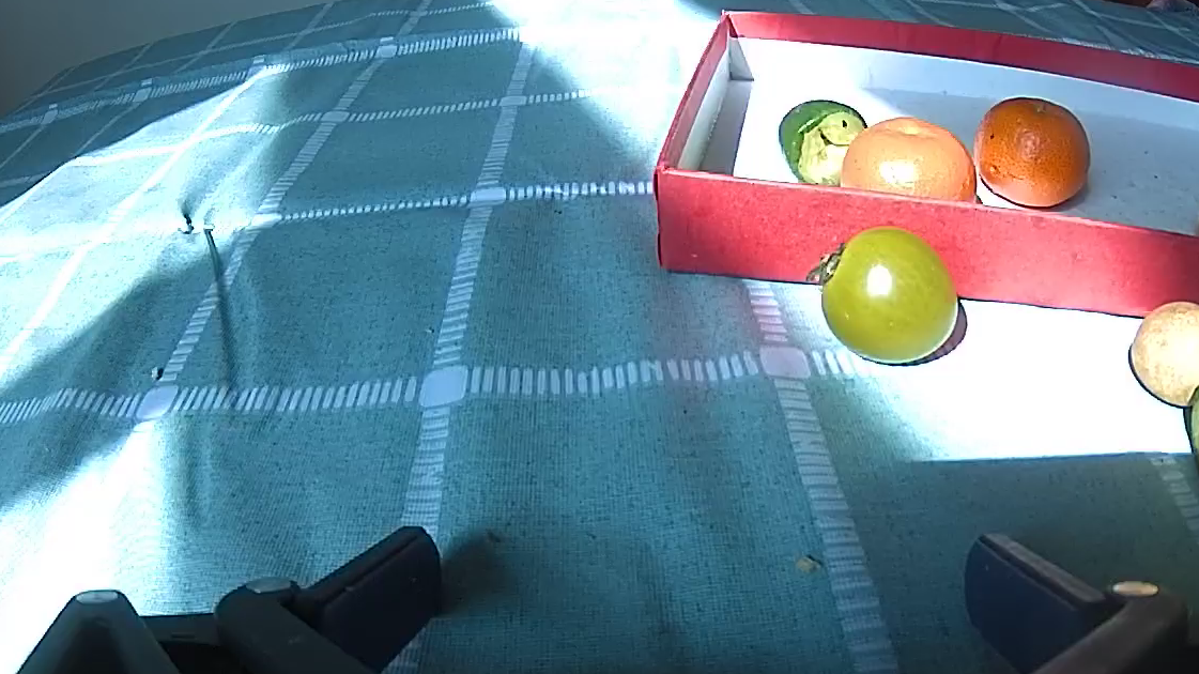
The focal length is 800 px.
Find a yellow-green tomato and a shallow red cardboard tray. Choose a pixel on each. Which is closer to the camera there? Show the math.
Yellow-green tomato: at (888, 300), depth ~ 19.2 cm
Shallow red cardboard tray: at (739, 227), depth ~ 22.5 cm
Comparison: 19.2 < 22.5
Closer: yellow-green tomato
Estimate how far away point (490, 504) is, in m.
0.168
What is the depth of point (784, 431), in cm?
18.7
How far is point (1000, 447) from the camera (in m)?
0.183
